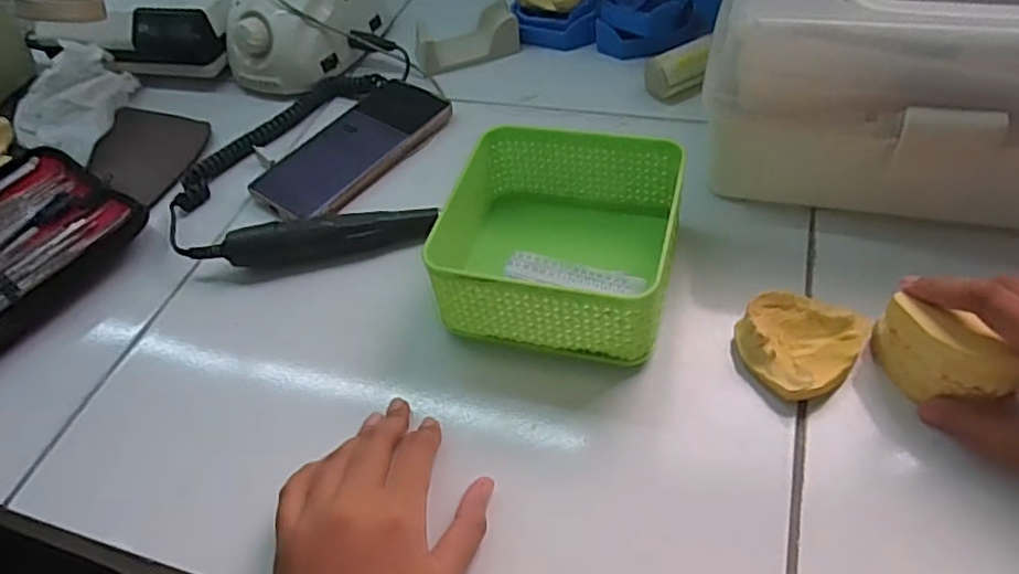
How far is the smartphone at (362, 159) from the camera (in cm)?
53.0
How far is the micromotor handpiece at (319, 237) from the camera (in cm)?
45.8
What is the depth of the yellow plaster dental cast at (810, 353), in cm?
36.7
